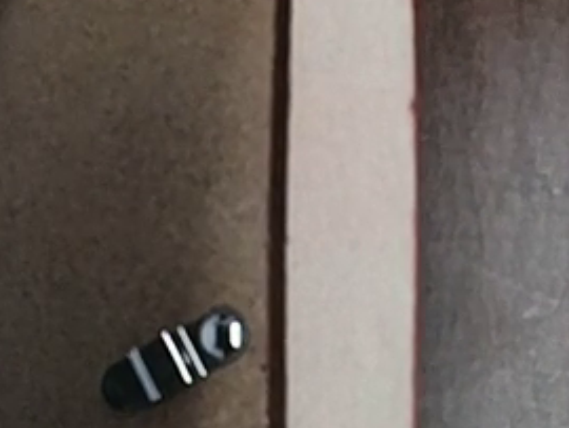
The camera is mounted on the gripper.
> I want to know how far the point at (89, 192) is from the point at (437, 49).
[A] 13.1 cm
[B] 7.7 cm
B
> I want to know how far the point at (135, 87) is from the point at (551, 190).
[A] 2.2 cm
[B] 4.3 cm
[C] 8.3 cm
C
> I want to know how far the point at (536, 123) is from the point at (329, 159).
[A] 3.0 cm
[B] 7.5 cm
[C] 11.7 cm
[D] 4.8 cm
B
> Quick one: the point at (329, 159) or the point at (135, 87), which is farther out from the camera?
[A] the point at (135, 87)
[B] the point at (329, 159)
A
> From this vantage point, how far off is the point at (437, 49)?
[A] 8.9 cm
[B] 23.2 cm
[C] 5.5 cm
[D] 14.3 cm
D
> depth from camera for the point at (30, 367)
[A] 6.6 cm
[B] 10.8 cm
B
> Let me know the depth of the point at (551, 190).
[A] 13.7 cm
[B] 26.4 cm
A
